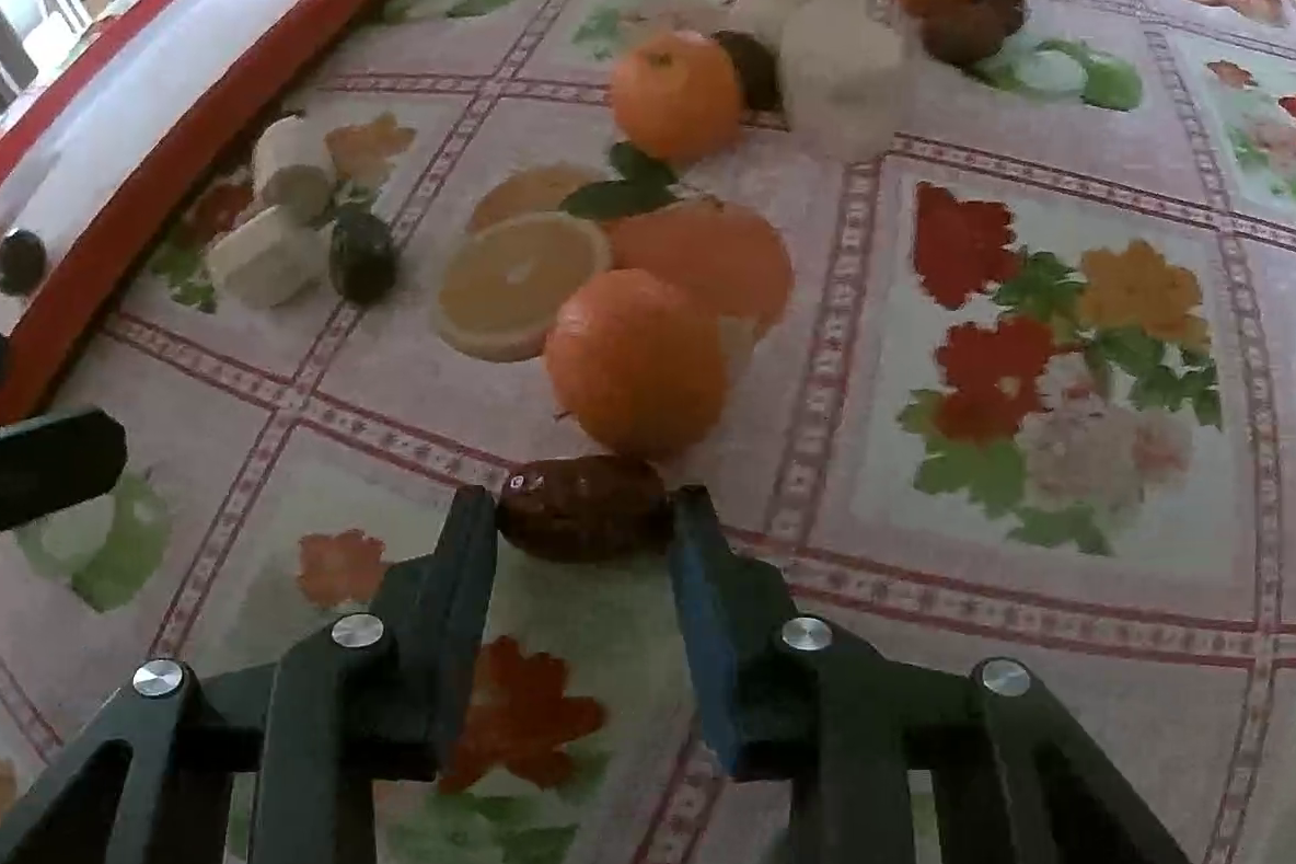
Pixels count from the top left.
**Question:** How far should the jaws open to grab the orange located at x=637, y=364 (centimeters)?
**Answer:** 3.6 cm

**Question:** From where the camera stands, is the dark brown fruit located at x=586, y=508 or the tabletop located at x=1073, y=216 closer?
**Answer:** The dark brown fruit

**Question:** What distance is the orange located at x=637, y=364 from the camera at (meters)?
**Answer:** 0.116 m

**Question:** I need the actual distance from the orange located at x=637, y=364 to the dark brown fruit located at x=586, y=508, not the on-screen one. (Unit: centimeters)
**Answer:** 2.7 cm

